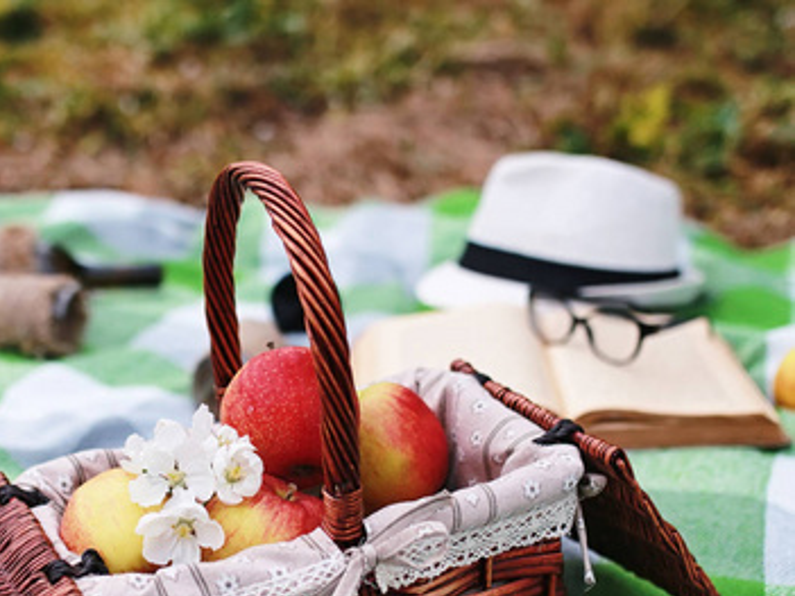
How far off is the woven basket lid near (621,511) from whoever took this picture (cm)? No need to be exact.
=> 92 centimeters, roughly.
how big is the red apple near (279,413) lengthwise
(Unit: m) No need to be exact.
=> 0.08 meters or so.
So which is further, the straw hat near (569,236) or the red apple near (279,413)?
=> The straw hat is further.
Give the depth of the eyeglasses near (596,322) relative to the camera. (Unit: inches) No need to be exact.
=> 51 inches or so.
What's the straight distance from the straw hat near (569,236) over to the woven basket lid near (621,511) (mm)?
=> 453 millimeters
